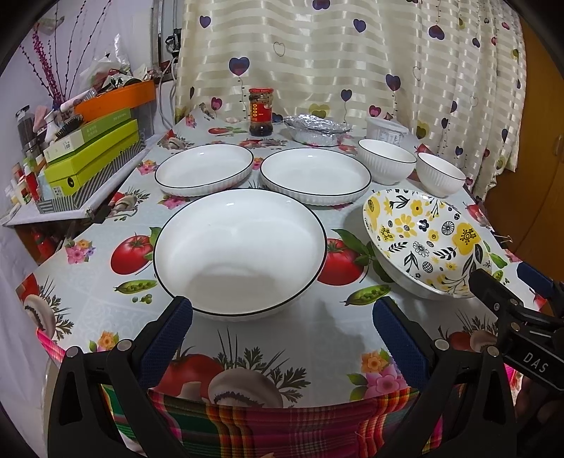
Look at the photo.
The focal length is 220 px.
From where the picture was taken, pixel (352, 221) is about 28.4cm away.
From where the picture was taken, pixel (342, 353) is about 15.6cm away.
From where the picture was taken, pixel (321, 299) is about 19.6cm away.
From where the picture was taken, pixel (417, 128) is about 63.5cm away.
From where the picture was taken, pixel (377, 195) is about 24.8cm away.
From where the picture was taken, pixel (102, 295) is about 17.9cm away.
